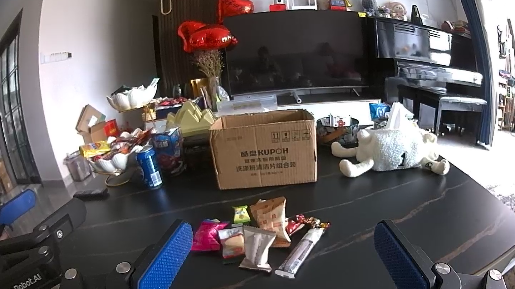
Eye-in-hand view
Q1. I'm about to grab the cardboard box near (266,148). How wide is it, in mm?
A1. roughly 227 mm

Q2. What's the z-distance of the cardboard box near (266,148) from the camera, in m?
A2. roughly 0.467 m

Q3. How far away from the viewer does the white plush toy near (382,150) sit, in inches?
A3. roughly 20.1 in

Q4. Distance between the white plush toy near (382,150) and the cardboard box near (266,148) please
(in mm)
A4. roughly 284 mm

